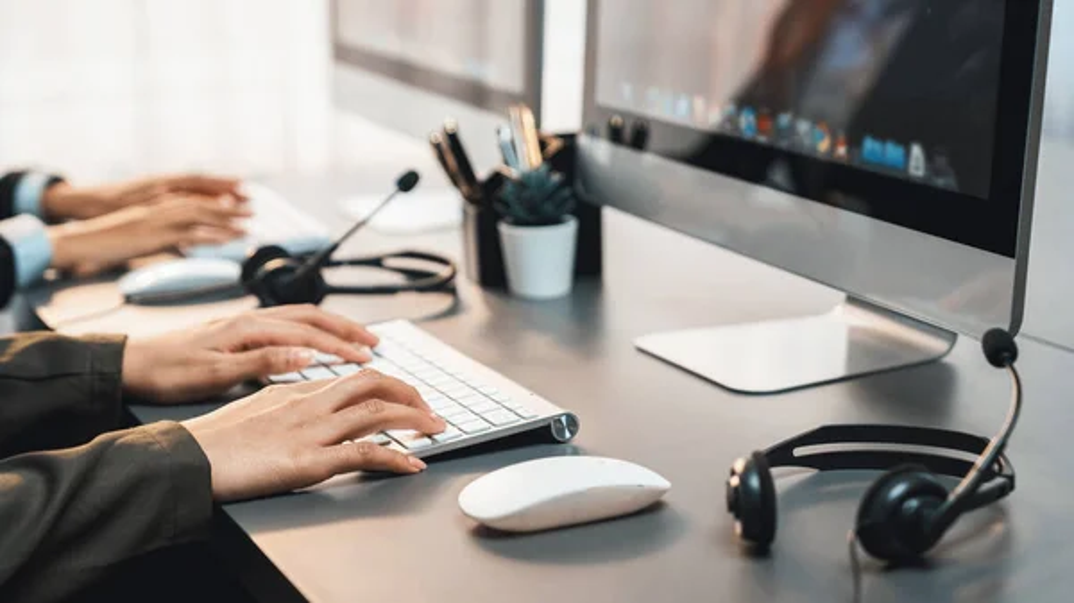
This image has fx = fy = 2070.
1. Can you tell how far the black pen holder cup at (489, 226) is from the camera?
143 centimetres.
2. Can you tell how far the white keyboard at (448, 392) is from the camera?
118 centimetres.
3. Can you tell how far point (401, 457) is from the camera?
109 centimetres.
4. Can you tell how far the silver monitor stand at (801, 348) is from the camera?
129 centimetres.
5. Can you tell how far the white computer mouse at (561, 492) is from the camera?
103 centimetres.
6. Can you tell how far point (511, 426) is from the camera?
112 centimetres.
